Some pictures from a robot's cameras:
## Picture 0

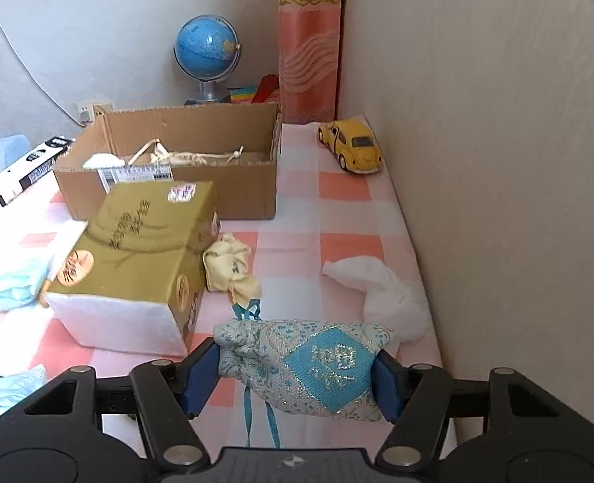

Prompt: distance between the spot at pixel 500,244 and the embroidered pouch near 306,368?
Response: Around 0.139 m

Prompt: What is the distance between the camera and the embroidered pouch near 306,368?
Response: Around 0.114 m

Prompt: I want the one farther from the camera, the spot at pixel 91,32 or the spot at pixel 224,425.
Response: The spot at pixel 91,32

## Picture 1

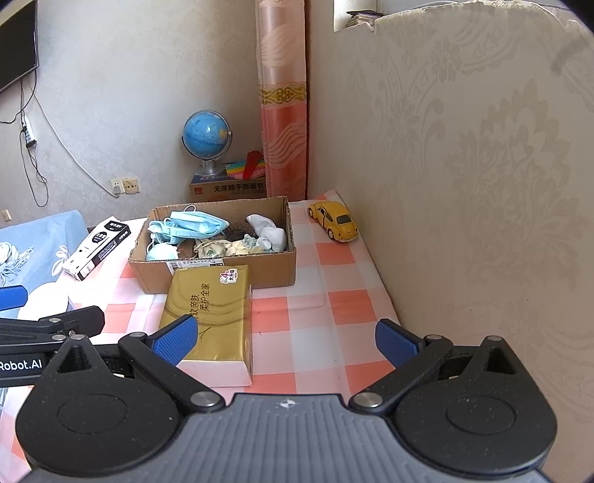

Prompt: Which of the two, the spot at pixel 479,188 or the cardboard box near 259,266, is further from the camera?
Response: The cardboard box near 259,266

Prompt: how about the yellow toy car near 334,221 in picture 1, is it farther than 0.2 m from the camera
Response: Yes

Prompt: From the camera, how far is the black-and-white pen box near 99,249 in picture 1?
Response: Around 0.433 m

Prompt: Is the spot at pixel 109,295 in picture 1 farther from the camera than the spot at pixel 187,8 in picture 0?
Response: No

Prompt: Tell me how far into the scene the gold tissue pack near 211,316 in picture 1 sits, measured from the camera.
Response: Around 0.269 m

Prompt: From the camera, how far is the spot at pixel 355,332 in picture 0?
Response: Around 0.124 m

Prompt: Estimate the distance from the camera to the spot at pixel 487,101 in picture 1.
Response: Around 0.143 m

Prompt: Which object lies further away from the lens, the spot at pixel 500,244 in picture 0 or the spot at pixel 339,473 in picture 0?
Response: The spot at pixel 500,244 in picture 0

